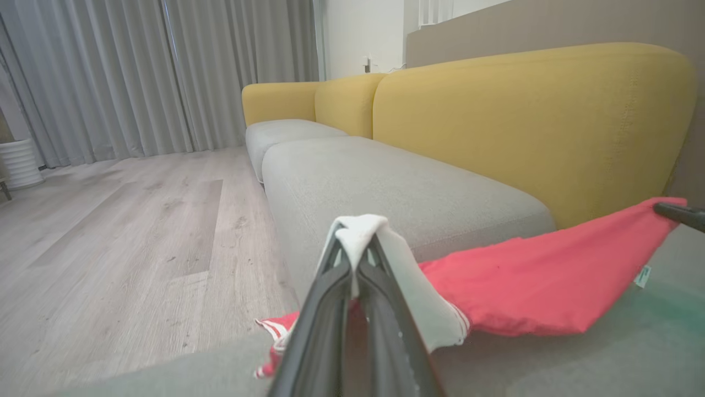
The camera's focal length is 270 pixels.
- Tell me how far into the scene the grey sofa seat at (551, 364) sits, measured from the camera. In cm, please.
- 20 centimetres
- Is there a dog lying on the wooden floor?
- No, there's no dog there.
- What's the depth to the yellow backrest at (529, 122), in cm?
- 66 centimetres
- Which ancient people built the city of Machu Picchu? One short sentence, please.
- The Inca built Machu Picchu.
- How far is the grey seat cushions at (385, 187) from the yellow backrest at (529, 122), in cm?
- 41 centimetres
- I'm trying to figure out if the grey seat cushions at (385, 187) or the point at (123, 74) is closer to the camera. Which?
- the grey seat cushions at (385, 187)
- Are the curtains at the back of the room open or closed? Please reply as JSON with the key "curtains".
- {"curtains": "closed"}
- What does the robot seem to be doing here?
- It seems to be holding up a red and white piece of fabric, perhaps a garment, to spread or fold it.
